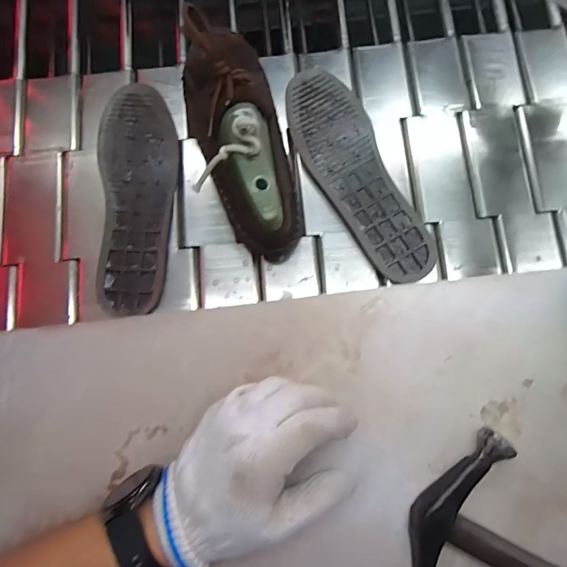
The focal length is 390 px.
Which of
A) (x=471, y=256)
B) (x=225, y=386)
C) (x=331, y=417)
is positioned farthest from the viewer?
(x=471, y=256)

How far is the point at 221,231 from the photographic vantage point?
0.420 m

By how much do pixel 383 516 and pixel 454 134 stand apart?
0.392m

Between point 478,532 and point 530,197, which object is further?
point 530,197

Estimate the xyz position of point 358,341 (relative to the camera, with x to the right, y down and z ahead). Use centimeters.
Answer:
(6.6, 5.1, 34.1)

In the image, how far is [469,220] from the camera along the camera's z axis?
16.37 inches

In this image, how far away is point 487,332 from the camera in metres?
0.339

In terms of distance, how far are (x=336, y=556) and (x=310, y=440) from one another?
0.418 ft

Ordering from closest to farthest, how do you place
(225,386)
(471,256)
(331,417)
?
(331,417), (225,386), (471,256)

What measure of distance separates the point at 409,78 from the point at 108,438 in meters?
0.486

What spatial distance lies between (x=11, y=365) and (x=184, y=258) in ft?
0.600

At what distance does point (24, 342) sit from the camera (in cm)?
34.9

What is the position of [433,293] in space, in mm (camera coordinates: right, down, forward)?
(134, 9, 347)

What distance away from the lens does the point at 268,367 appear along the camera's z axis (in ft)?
1.104

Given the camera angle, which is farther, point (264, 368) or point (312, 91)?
point (312, 91)

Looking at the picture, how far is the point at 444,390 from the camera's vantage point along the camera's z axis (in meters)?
0.333

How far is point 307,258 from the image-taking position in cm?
41.3

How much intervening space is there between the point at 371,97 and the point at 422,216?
150 millimetres

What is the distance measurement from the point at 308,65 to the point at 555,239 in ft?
1.097

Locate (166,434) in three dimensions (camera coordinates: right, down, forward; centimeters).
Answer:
(-10.0, 12.9, 33.3)

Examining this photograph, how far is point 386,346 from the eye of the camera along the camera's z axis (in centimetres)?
34.0

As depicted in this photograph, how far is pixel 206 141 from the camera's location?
1.304 feet

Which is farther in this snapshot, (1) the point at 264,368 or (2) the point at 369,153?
(2) the point at 369,153
